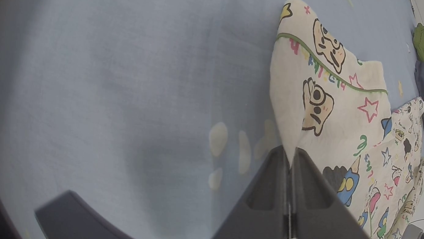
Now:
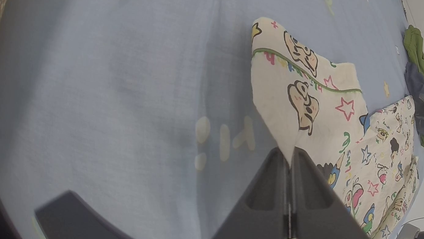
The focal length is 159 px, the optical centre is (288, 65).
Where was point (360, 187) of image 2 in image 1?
[377, 191]
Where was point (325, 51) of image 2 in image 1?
[348, 44]
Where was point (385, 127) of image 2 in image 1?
[401, 128]
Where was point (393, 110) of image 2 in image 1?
[407, 110]
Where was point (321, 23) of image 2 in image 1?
[343, 14]
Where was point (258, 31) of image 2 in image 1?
[289, 13]
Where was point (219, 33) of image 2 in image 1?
[237, 17]
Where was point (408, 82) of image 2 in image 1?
[418, 81]
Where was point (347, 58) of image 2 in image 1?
[370, 55]
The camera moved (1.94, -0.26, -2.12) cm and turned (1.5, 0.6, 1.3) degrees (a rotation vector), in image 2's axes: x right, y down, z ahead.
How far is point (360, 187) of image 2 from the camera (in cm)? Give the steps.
In image 1: (377, 191)
Lens distortion: too large to triangulate
Depth by eye: about 17.6 cm
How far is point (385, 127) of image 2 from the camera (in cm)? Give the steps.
In image 1: (401, 128)
Lens distortion: too large to triangulate
Depth by eye: about 25.8 cm
